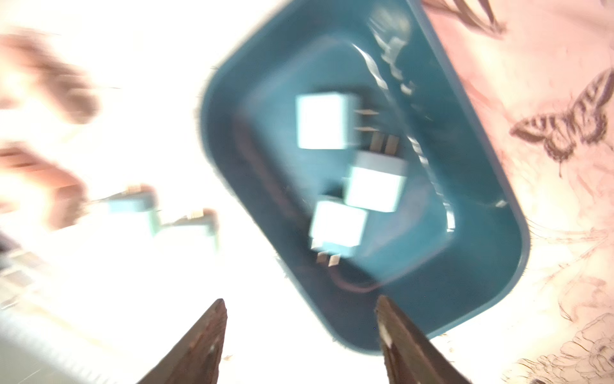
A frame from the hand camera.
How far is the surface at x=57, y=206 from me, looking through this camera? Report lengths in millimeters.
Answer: 208 mm
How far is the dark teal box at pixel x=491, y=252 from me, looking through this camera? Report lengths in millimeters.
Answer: 181 mm
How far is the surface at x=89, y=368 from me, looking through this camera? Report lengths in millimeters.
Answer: 280 mm
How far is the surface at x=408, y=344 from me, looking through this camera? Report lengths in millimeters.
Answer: 73 mm
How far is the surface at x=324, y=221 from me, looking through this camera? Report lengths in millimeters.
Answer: 204 mm
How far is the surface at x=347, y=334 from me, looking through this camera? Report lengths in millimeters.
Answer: 186 mm
